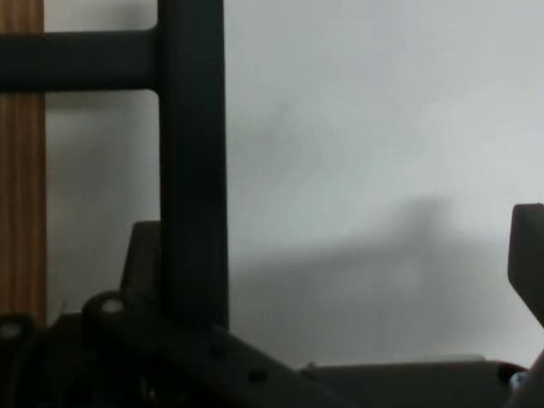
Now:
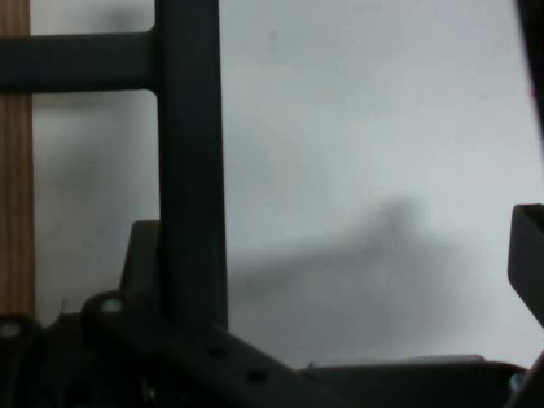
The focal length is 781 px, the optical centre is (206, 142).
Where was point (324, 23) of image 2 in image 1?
out of view
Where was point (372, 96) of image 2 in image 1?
out of view
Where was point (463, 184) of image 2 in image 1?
out of view
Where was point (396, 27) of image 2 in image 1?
out of view
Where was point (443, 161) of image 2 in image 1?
out of view
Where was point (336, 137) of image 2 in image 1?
out of view
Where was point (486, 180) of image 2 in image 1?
out of view
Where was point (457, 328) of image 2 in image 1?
out of view
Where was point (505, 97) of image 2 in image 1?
out of view
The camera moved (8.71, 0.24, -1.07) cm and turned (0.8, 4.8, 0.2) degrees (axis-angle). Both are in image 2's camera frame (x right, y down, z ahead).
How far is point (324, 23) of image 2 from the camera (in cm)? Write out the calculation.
Match in image 1: out of view, so can't triangulate
Depth ≈ 23.9 cm
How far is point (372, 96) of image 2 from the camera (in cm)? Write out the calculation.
Match in image 1: out of view, so can't triangulate
Depth ≈ 23.7 cm
